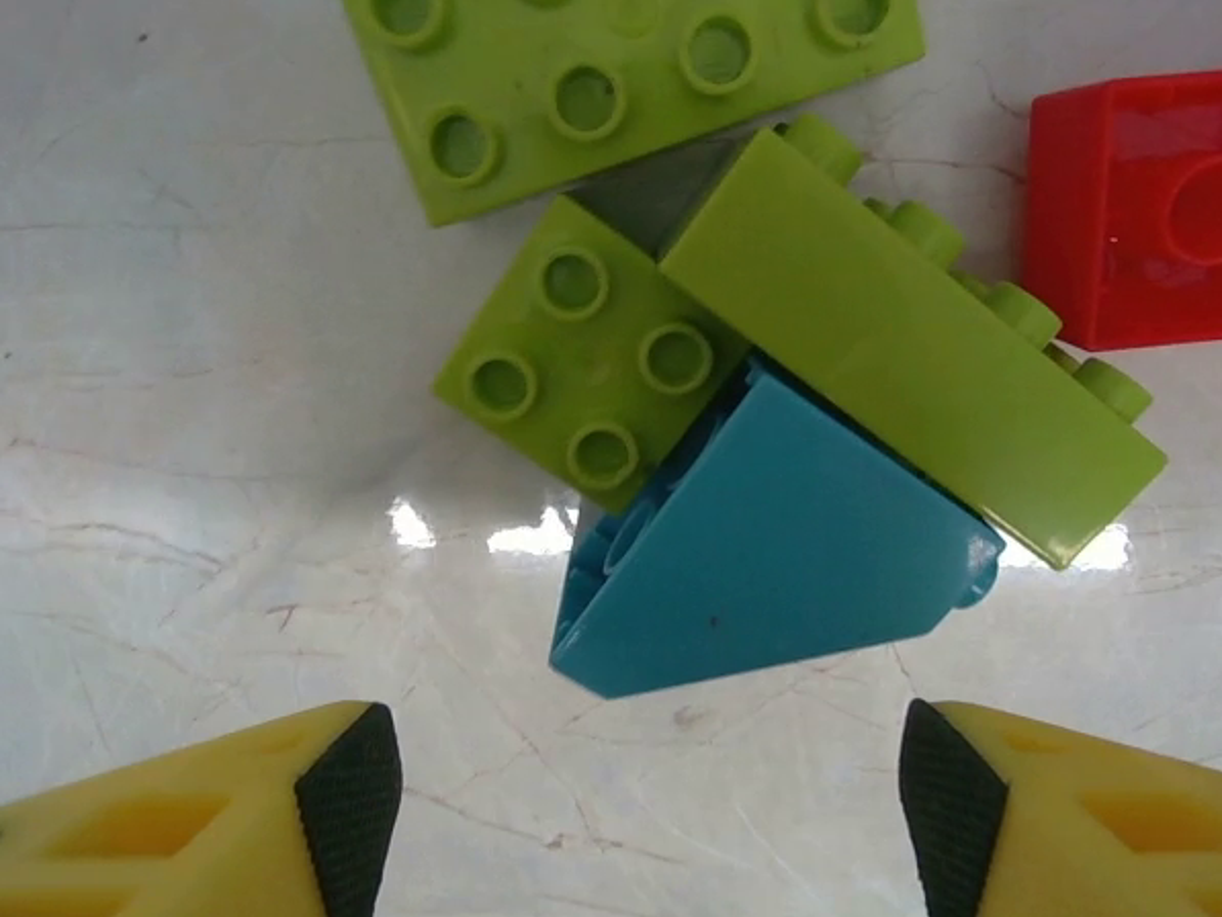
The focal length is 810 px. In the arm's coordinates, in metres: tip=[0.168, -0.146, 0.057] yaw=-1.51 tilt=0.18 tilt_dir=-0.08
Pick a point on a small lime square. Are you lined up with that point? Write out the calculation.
Small lime square: pixel (588, 346)
Where the gripper would land: (646, 682)
Offset right in the picture ~ -0.006 m
Offset up in the picture ~ 0.043 m
Picture right, in the arm's axes = (cos(yaw), sin(yaw)) = (cos(-1.51), sin(-1.51)) = (0.061, -0.998)
Picture up, in the arm's axes = (-sin(yaw), cos(yaw)) = (0.998, 0.061)
Move = offset right * picture right + offset up * picture up = -0.006 * (0.061, -0.998) + 0.043 * (0.998, 0.061) = (0.043, 0.009) m
New position = tip + move = (0.168, -0.146) + (0.043, 0.009) = (0.211, -0.137) m
Length of the move = sqrt(0.043**2 + 0.009**2) = 0.044 m
Lined up (within 0.02 m)? 0.044 >= 0.02, so no
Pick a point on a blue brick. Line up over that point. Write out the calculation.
Blue brick: pixel (766, 541)
Where the gripper would land: (646, 682)
Offset right in the picture ~ 0.015 m
Offset up in the picture ~ 0.020 m
Picture right, in the arm's axes = (cos(yaw), sin(yaw)) = (cos(-1.51), sin(-1.51)) = (0.061, -0.998)
Picture up, in the arm's axes = (-sin(yaw), cos(yaw)) = (0.998, 0.061)
Move = offset right * picture right + offset up * picture up = 0.015 * (0.061, -0.998) + 0.020 * (0.998, 0.061) = (0.021, -0.014) m
New position = tip + move = (0.168, -0.146) + (0.021, -0.014) = (0.189, -0.160) m
Length of the move = sqrt(0.021**2 + (-0.014)**2) = 0.025 m
Already lined up (within 0.02 m)? 0.025 >= 0.02, so no
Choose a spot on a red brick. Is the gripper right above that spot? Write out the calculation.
Red brick: pixel (1169, 203)
Where the gripper would land: (646, 682)
Offset right in the picture ~ 0.064 m
Offset up in the picture ~ 0.060 m
Picture right, in the arm's axes = (cos(yaw), sin(yaw)) = (cos(-1.51), sin(-1.51)) = (0.061, -0.998)
Picture up, in the arm's axes = (-sin(yaw), cos(yaw)) = (0.998, 0.061)
Move = offset right * picture right + offset up * picture up = 0.064 * (0.061, -0.998) + 0.060 * (0.998, 0.061) = (0.064, -0.060) m
New position = tip + move = (0.168, -0.146) + (0.064, -0.060) = (0.232, -0.206) m
Length of the move = sqrt(0.064**2 + (-0.060)**2) = 0.088 m
Lined up (within 0.02 m)? 0.088 >= 0.02, so no
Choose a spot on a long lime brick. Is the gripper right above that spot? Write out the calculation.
Long lime brick: pixel (909, 367)
Where the gripper would land: (646, 682)
Offset right in the picture ~ 0.031 m
Offset up in the picture ~ 0.042 m
Picture right, in the arm's axes = (cos(yaw), sin(yaw)) = (cos(-1.51), sin(-1.51)) = (0.061, -0.998)
Picture up, in the arm's axes = (-sin(yaw), cos(yaw)) = (0.998, 0.061)
Move = offset right * picture right + offset up * picture up = 0.031 * (0.061, -0.998) + 0.042 * (0.998, 0.061) = (0.044, -0.028) m
New position = tip + move = (0.168, -0.146) + (0.044, -0.028) = (0.212, -0.174) m
Length of the move = sqrt(0.044**2 + (-0.028)**2) = 0.052 m
Lined up (within 0.02 m)? 0.052 >= 0.02, so no
